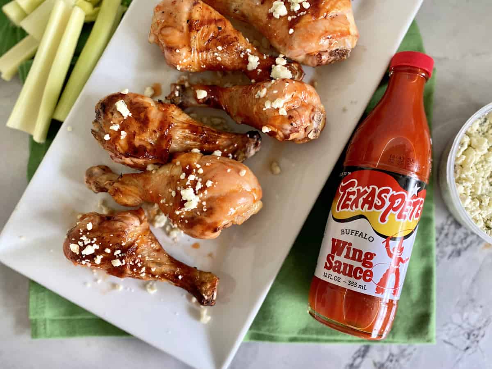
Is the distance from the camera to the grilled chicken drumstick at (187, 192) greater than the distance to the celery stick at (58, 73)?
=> No.
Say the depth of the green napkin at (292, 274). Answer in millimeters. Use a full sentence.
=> The image puts the green napkin at (292, 274) at a depth of 423 mm.
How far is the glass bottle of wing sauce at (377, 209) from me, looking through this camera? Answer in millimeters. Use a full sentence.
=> The depth of the glass bottle of wing sauce at (377, 209) is 357 mm.
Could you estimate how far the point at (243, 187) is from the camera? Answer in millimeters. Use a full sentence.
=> The range from the camera to the point at (243, 187) is 372 mm.
